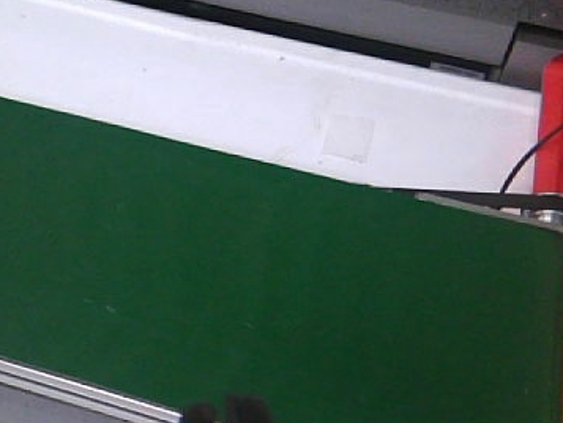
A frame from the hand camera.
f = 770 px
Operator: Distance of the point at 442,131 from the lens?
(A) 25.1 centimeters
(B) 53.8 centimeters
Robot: (B) 53.8 centimeters
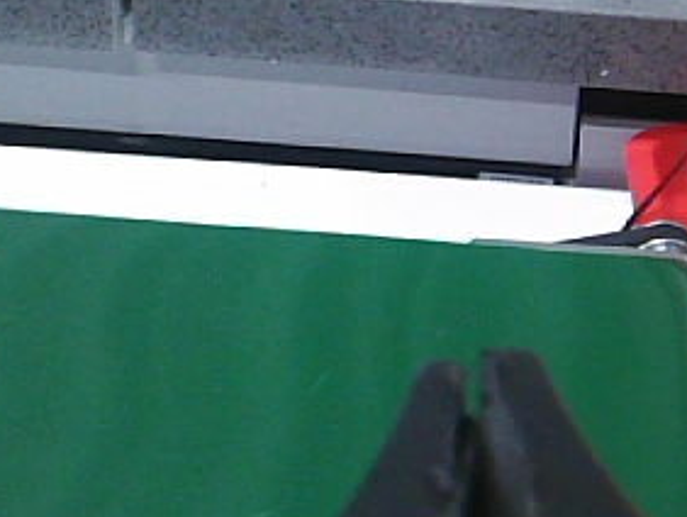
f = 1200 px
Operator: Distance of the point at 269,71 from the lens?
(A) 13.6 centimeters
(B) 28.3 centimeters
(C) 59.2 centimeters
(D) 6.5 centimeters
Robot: (C) 59.2 centimeters
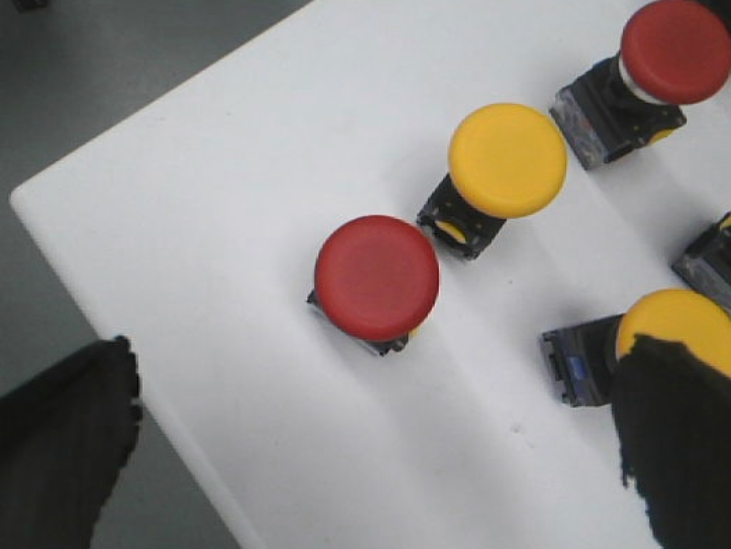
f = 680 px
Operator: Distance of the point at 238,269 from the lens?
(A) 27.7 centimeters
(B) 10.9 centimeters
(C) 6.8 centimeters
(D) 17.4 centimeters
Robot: (A) 27.7 centimeters
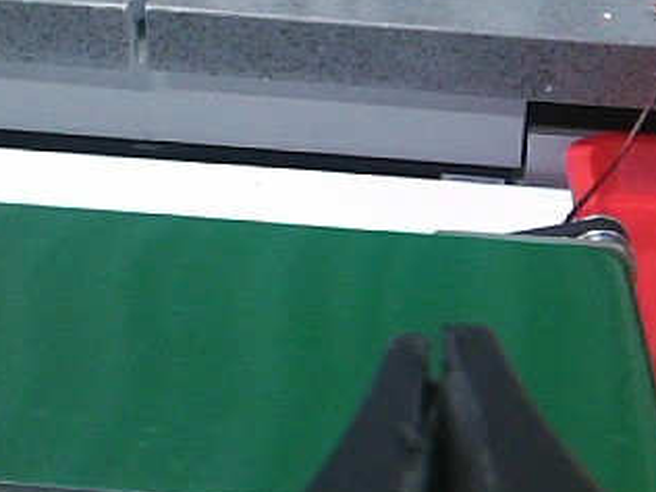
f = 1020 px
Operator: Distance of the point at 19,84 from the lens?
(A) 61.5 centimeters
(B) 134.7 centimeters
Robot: (A) 61.5 centimeters
